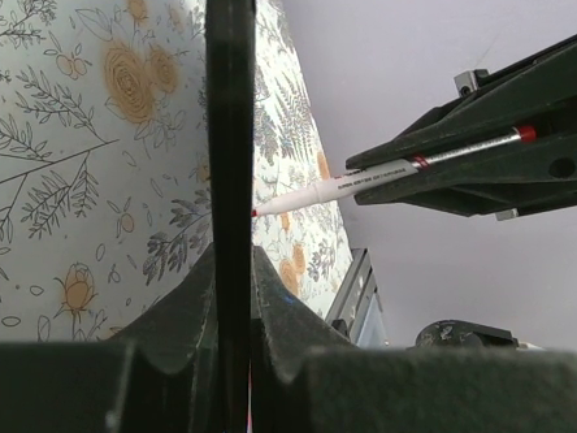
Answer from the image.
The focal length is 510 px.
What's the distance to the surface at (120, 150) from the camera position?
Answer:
242 mm
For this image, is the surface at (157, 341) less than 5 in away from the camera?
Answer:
Yes
